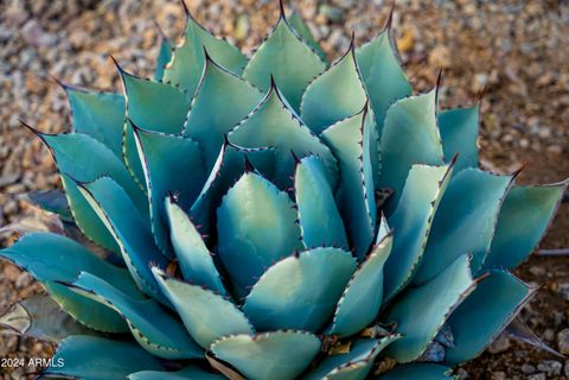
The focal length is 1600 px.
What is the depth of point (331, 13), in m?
1.95
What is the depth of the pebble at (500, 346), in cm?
152.1
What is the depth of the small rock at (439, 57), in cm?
184.5
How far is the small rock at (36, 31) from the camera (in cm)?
199.5
